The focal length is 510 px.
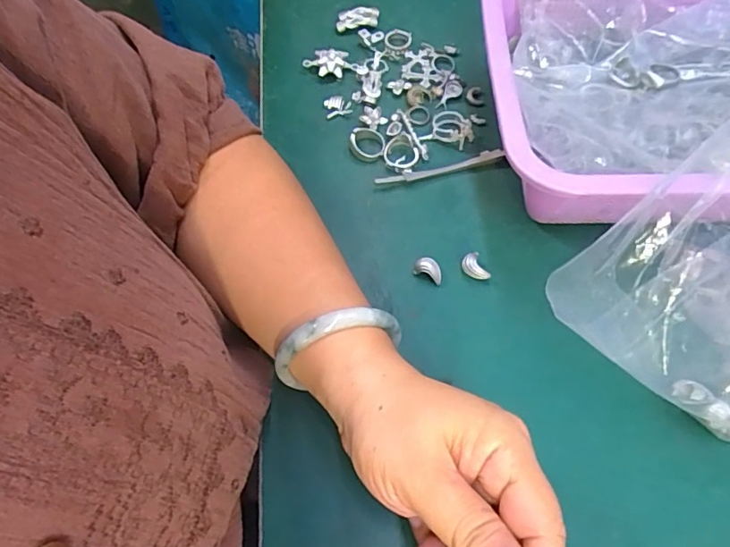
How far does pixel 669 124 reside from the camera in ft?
1.084

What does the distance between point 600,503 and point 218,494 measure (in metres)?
0.199

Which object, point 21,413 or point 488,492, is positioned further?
point 488,492

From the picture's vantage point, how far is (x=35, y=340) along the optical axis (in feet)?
0.546

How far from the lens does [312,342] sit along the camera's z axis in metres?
0.248

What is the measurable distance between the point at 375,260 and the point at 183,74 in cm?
16.1

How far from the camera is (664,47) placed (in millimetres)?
374

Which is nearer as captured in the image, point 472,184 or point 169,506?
point 169,506

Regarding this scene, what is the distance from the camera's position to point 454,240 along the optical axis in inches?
13.78

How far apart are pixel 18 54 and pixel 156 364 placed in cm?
12.5

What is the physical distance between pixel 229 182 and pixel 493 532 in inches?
8.67

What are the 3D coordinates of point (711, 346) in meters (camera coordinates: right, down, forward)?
(0.189, 0.040, 0.279)

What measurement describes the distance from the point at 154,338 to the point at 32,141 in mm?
83

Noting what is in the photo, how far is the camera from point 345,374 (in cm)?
23.7

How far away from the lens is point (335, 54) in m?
0.414

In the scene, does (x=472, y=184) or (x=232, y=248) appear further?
(x=472, y=184)

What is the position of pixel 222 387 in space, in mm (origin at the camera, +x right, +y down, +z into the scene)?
(-64, 51, 230)

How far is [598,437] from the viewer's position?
0.289m

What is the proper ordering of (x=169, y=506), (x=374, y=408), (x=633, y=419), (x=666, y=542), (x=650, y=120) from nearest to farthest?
(x=169, y=506)
(x=374, y=408)
(x=666, y=542)
(x=633, y=419)
(x=650, y=120)

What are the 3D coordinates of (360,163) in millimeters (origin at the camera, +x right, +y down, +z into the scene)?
(-4, -82, 382)

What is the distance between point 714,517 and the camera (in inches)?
10.56

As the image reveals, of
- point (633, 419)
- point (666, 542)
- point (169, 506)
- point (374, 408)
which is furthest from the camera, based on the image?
point (633, 419)

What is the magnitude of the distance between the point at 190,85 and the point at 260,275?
0.108 meters
